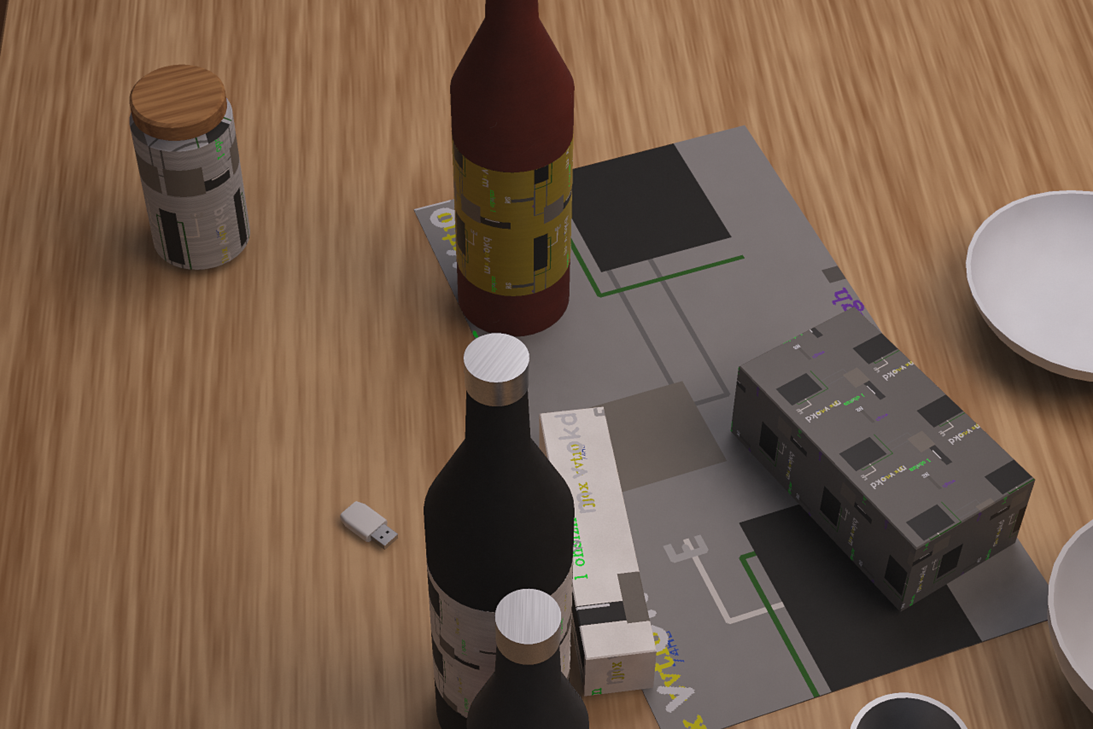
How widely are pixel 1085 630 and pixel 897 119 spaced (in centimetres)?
46.5

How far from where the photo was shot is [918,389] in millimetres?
1195

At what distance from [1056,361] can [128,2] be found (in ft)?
2.533

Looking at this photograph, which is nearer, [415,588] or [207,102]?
[415,588]

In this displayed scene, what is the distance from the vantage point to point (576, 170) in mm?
1415

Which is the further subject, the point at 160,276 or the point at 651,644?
the point at 160,276

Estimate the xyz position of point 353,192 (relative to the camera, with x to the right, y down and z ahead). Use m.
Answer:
(-0.138, -0.123, 1.400)

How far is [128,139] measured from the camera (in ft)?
4.707

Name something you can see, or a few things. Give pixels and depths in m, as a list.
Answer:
- box (600, 557): 1.140 m

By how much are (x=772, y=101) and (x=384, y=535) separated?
48.9 centimetres

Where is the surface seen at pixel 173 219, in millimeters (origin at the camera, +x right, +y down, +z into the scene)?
(-249, -97, 1305)

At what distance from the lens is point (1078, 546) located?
3.705 feet

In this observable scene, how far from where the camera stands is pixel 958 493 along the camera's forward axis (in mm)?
1142

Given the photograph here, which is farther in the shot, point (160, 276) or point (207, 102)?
point (160, 276)

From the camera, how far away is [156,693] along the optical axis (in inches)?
44.28

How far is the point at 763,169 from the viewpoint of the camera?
141.7 cm

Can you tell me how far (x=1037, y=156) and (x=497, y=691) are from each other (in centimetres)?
70.6

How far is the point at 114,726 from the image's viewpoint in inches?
43.70
